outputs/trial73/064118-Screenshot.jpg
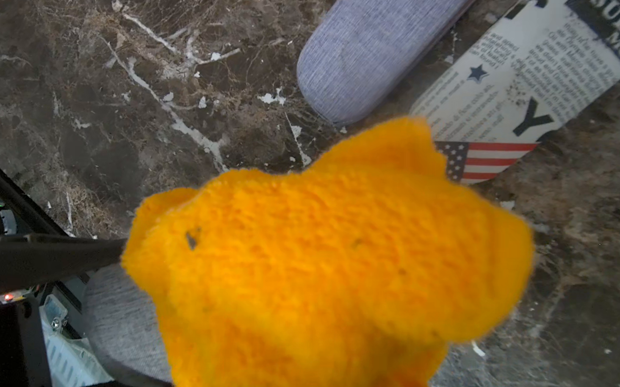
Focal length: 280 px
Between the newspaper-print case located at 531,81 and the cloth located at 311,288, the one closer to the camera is the cloth.
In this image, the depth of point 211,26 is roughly 24.2 cm.
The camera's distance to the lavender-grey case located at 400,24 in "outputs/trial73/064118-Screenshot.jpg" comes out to 17.3 cm.
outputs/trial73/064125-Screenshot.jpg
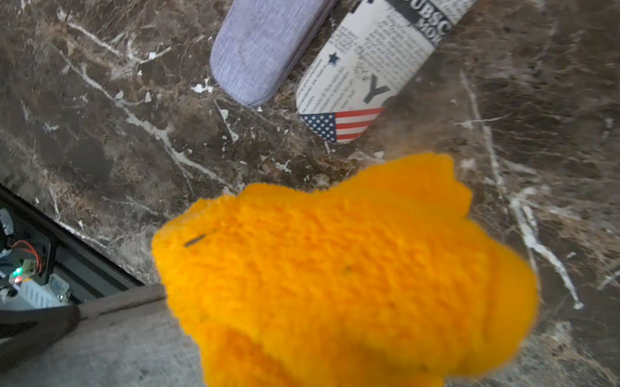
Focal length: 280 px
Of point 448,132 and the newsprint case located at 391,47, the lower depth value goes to the newsprint case located at 391,47.
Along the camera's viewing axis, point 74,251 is 33.4 cm out.
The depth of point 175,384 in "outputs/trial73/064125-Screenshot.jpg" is 12.7 cm.
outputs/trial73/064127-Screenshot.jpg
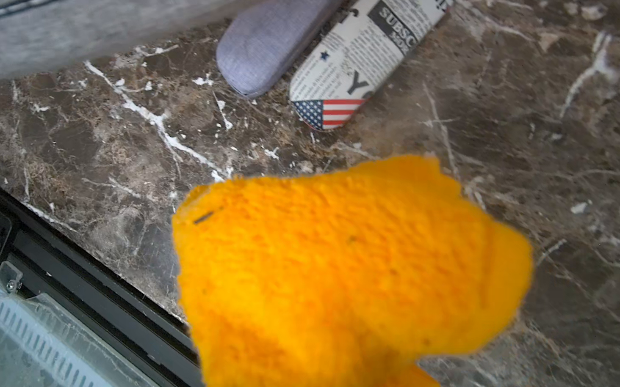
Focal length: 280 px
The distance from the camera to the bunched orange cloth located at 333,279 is 6.3 cm.
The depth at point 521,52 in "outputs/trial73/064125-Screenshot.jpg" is 20.9 cm.
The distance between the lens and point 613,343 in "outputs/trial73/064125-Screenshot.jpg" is 22.2 cm.
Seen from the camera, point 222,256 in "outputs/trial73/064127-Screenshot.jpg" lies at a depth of 6.5 cm.
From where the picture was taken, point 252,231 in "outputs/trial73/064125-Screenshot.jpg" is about 6.1 cm away.
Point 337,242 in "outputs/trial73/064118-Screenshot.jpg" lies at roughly 6.1 cm from the camera.
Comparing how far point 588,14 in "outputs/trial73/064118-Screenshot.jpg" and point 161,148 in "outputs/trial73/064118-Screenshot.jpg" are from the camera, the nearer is point 588,14 in "outputs/trial73/064118-Screenshot.jpg".
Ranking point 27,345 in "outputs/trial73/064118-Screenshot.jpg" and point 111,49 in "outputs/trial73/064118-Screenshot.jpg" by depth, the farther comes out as point 111,49 in "outputs/trial73/064118-Screenshot.jpg".
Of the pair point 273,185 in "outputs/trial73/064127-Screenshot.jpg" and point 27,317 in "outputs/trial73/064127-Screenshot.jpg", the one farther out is point 27,317 in "outputs/trial73/064127-Screenshot.jpg".
